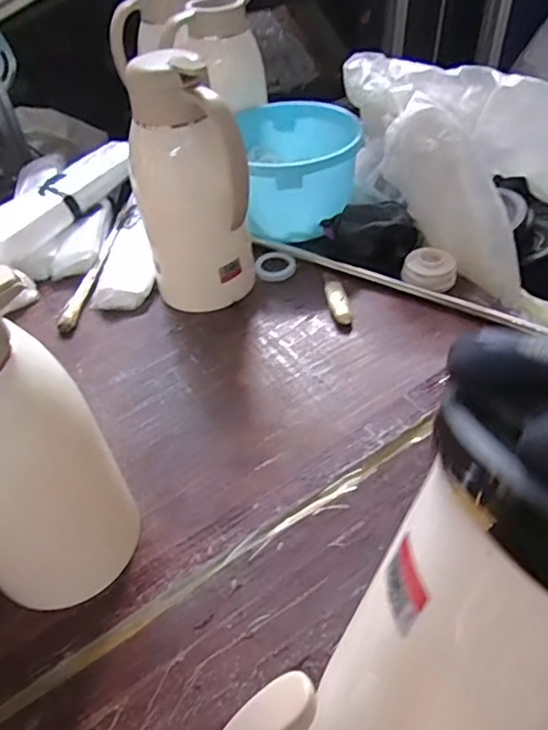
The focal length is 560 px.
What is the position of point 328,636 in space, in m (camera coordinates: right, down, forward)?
(0.042, 0.211, 0.434)

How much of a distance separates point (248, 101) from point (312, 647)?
79.5cm

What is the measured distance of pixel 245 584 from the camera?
0.47 m

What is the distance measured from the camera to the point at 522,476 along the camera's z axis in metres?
0.17

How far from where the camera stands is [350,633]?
26.5 centimetres

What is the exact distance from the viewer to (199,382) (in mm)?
634

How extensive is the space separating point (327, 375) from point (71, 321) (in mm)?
341

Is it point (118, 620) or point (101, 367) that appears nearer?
point (118, 620)

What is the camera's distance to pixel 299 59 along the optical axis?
2445 mm

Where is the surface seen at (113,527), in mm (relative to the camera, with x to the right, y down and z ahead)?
(-132, 134, 461)

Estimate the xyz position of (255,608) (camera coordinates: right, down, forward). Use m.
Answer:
(-0.015, 0.197, 0.452)

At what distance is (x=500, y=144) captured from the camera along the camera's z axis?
833 millimetres

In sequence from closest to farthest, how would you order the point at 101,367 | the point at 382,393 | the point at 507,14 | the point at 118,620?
the point at 118,620 → the point at 382,393 → the point at 101,367 → the point at 507,14

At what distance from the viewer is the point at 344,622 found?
0.44 m

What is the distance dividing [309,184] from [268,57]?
2.05 m

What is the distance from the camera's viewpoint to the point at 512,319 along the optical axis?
663 millimetres

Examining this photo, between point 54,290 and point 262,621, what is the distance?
538 millimetres

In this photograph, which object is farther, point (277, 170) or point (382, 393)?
point (277, 170)

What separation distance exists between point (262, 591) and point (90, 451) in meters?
0.18

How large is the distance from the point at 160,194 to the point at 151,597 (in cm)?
44.0

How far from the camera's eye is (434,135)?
0.68 m

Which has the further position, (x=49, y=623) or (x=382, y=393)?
(x=382, y=393)

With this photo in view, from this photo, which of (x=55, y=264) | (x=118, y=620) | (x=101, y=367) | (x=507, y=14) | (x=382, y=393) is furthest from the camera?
(x=507, y=14)
